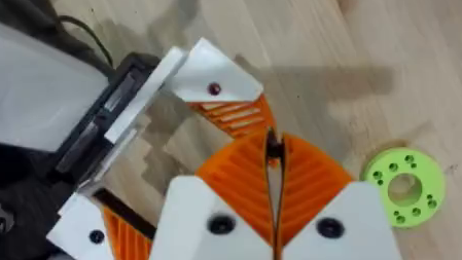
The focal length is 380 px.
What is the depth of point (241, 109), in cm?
24.9
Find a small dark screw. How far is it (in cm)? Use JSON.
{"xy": [97, 235], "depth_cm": 25.8}
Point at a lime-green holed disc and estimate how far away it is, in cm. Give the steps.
Location: (402, 168)
Edges: (386, 150), (429, 217)
Span in pixels = sqrt((429 - 386)^2 + (217 - 150)^2) = 80 px
Physical span: about 8.8 cm
Depth = focal length * physical span / span in pixels = 380 * 8.8 / 80 = 41.8 cm
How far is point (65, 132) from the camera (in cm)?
22.1
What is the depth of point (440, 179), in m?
0.408
